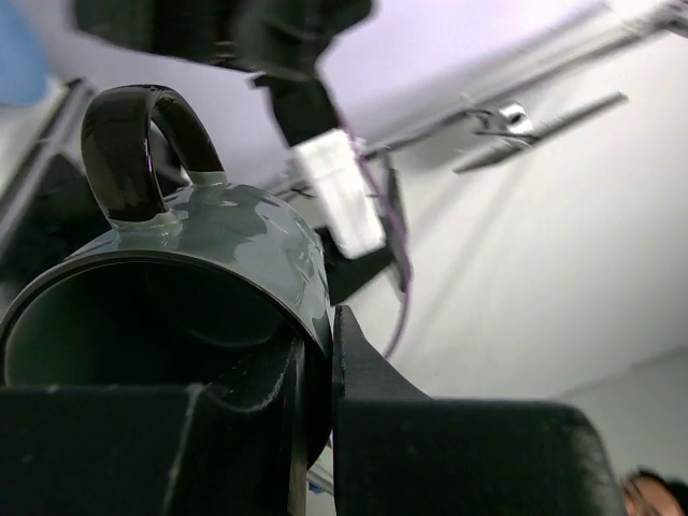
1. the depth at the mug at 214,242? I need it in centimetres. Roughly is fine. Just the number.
10
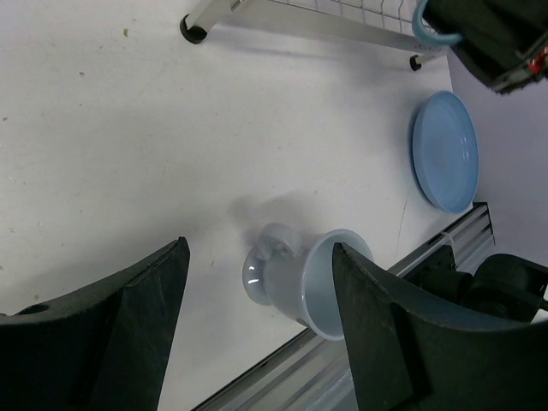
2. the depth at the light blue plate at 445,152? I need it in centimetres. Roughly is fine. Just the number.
56
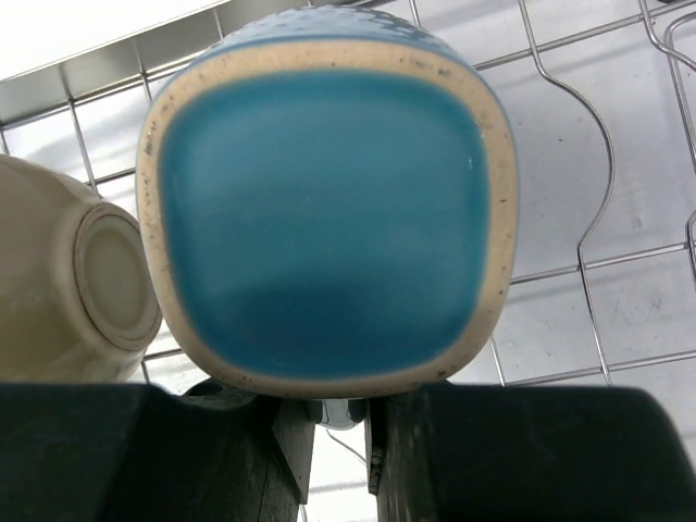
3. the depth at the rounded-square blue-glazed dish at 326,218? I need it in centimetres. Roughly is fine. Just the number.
7
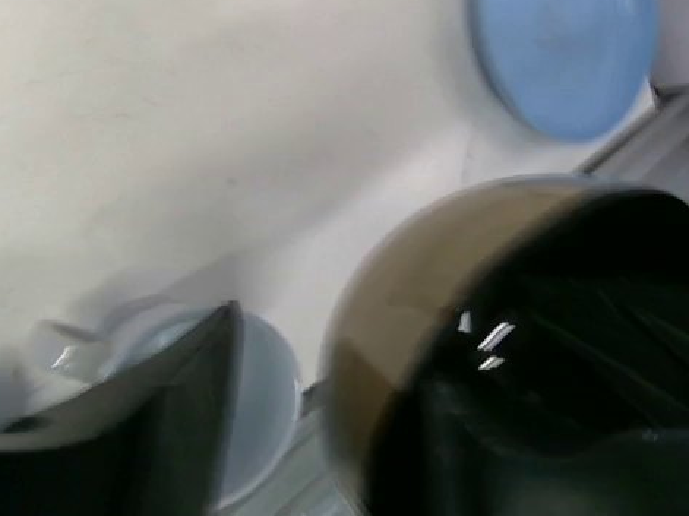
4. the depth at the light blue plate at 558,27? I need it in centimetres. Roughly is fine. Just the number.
44
